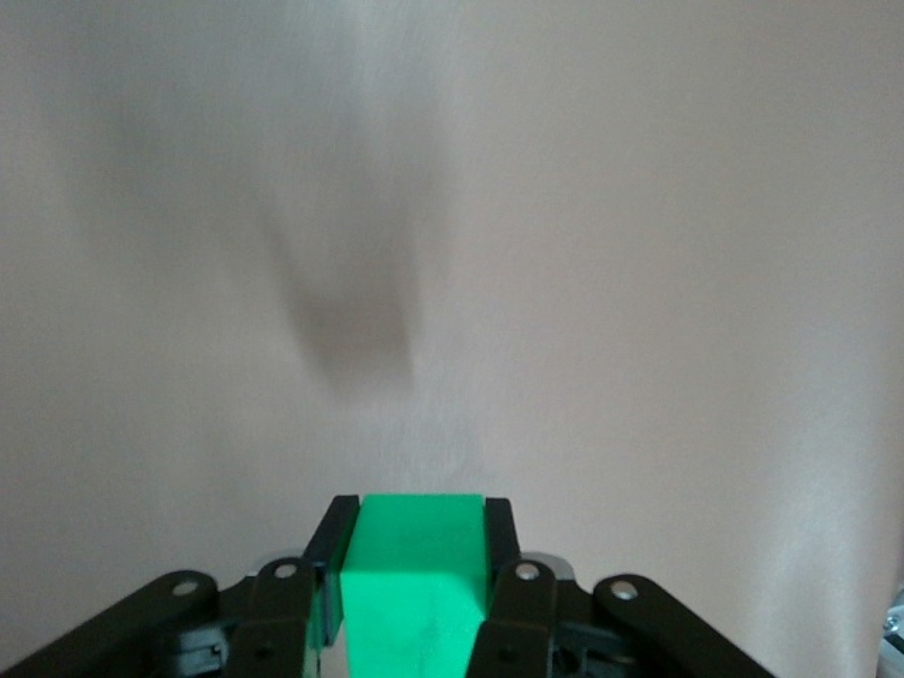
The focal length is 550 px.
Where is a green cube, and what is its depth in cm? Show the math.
Location: (415, 572)
Edges: (342, 586), (488, 586)
Apparent size = 488 - 342 = 146 px
Actual size: about 3.2 cm
Depth = focal length * actual size / apparent size = 550 * 3.2 / 146 = 12.1 cm
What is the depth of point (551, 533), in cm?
26.4
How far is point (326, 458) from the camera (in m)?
0.231
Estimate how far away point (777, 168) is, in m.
0.240
